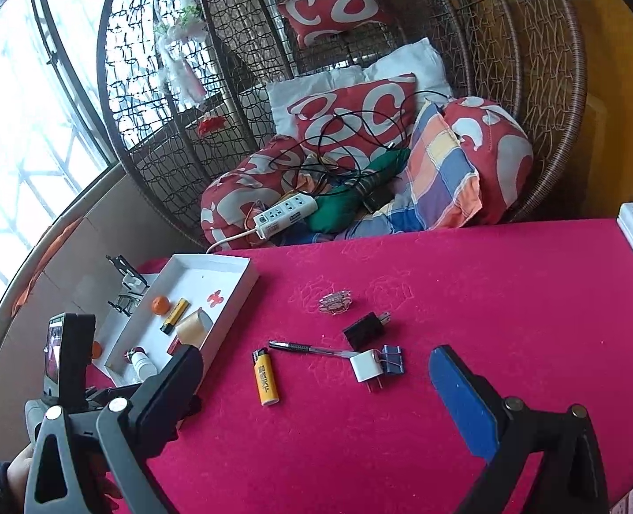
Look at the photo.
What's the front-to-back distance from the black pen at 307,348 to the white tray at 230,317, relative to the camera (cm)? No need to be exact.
About 8 centimeters
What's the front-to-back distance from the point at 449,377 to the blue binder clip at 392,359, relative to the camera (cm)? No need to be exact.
About 18 centimeters
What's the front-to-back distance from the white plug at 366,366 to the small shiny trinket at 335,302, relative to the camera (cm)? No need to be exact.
About 8 centimeters
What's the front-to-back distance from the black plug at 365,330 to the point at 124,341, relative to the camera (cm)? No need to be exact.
About 15 centimeters
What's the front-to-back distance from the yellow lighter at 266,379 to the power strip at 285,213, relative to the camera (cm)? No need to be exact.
About 23 centimeters
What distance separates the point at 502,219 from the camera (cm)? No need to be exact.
About 35 centimeters
